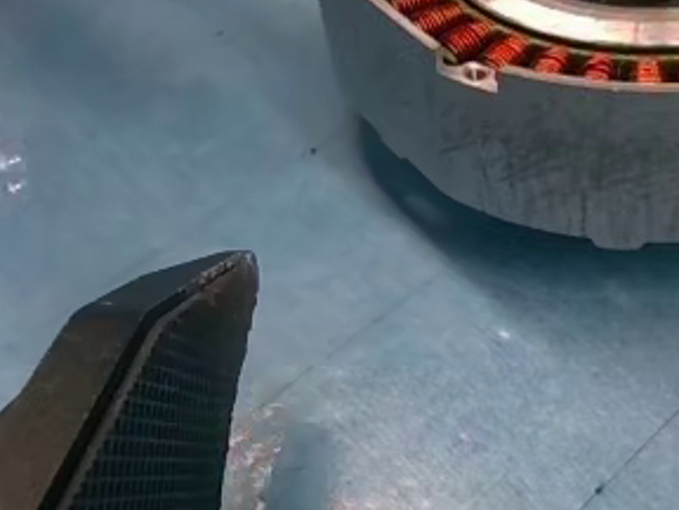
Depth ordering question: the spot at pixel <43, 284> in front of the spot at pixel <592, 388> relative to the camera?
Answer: no
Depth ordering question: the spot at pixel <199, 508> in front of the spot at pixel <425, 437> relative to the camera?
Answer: yes
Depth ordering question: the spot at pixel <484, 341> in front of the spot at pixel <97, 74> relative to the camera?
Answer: yes
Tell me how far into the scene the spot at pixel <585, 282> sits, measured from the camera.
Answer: about 5.0 inches
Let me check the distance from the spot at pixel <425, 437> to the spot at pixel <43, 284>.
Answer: about 2.5 inches
